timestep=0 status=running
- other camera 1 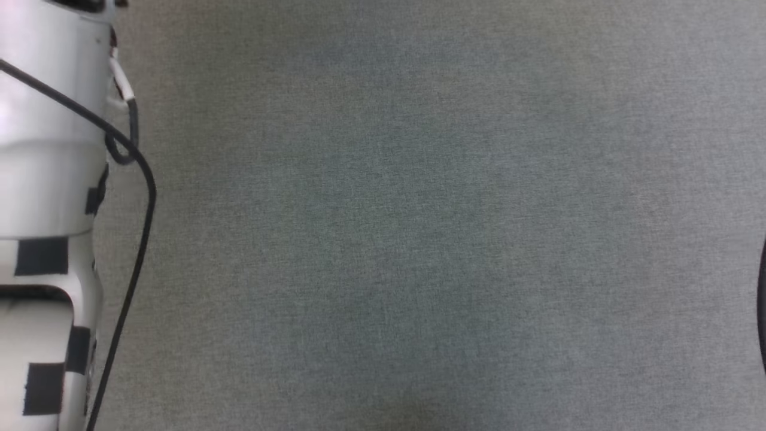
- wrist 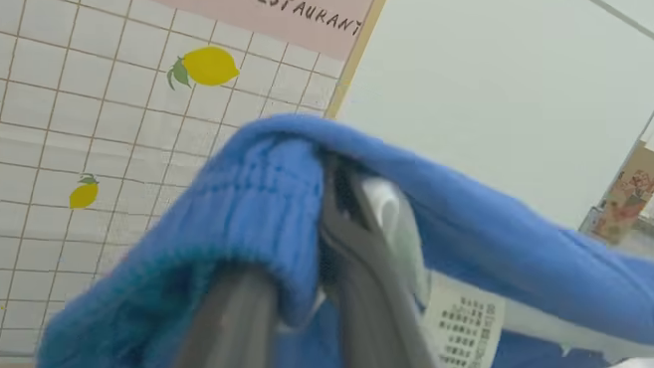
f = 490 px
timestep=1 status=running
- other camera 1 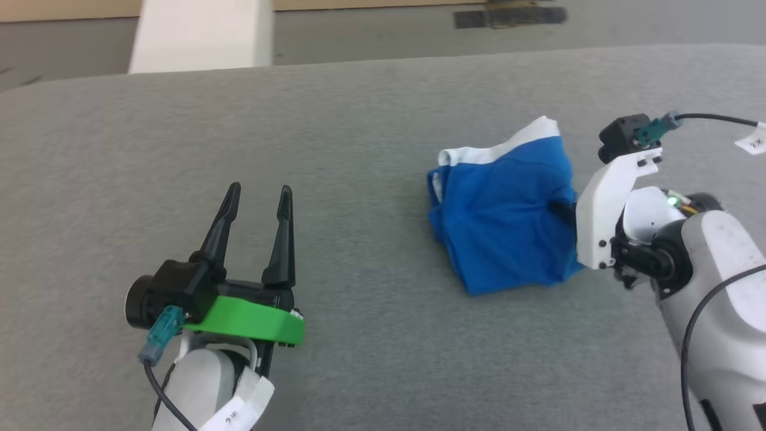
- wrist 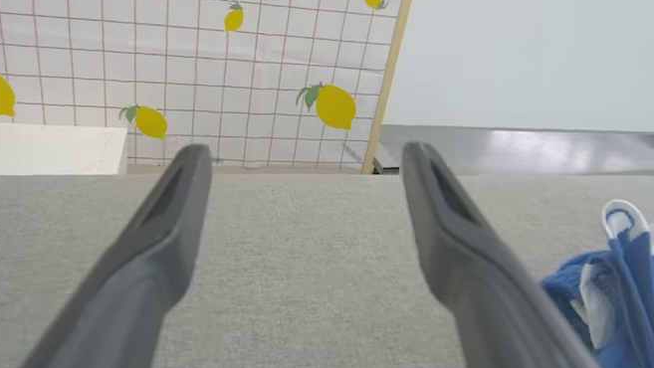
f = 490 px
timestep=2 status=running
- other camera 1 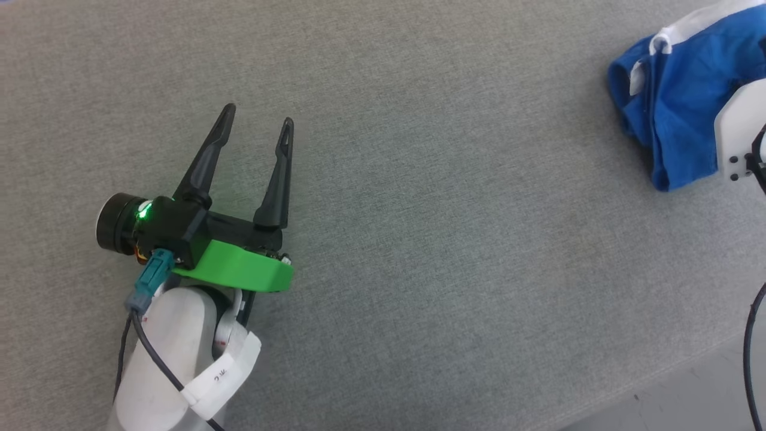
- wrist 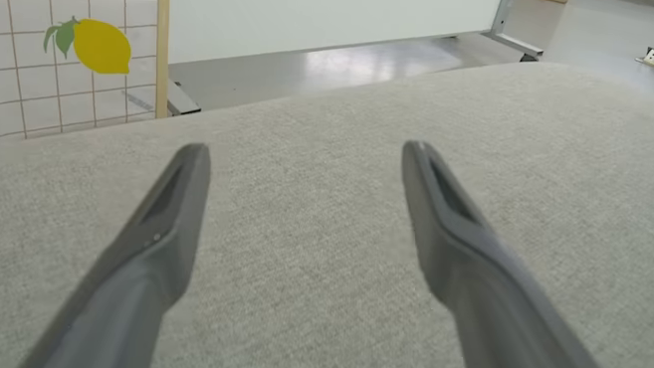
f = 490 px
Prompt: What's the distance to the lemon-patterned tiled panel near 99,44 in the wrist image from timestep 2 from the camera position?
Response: 0.656 metres

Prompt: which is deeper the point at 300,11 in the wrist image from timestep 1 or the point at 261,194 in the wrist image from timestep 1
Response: The point at 300,11 in the wrist image from timestep 1

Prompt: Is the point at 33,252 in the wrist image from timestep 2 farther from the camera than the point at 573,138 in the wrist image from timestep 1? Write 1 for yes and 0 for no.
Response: 0

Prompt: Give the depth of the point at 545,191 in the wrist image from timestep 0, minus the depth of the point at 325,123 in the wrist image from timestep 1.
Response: 0.439 metres

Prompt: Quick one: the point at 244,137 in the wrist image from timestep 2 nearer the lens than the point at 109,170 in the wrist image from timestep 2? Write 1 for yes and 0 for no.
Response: 0

